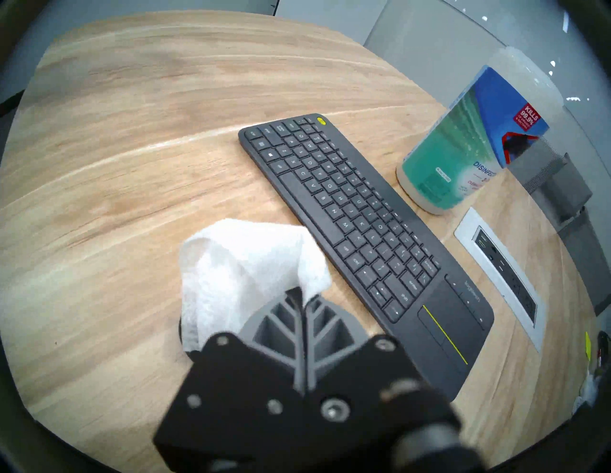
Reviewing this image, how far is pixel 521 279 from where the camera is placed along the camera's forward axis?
0.342 meters

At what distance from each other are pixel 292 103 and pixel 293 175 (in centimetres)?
17.9

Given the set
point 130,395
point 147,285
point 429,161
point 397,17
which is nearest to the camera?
point 130,395

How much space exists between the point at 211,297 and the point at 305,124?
249 millimetres

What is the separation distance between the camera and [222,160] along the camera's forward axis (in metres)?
0.238

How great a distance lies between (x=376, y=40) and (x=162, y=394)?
309.8 centimetres

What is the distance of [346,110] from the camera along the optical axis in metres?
0.403

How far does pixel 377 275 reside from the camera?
0.214 meters

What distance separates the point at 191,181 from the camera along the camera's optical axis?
8.31 inches

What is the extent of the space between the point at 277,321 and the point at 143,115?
27.7cm

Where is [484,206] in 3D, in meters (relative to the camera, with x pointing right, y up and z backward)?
(0.365, 0.049, -0.422)

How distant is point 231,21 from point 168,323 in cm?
66.4

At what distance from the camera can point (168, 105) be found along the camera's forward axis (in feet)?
0.833

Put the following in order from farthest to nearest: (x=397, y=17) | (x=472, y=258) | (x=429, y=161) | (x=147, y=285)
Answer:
1. (x=397, y=17)
2. (x=472, y=258)
3. (x=429, y=161)
4. (x=147, y=285)

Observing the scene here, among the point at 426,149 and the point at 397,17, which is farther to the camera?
the point at 397,17

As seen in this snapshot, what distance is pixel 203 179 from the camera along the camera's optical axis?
218 millimetres

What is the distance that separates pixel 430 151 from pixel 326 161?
0.139m

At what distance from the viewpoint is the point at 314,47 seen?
549 millimetres

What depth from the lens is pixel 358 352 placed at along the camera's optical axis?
0.065 m

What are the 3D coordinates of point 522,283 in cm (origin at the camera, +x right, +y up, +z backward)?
(38.4, -9.1, -33.9)

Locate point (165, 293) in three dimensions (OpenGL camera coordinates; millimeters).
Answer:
(-97, -44, -156)

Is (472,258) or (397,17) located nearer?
(472,258)
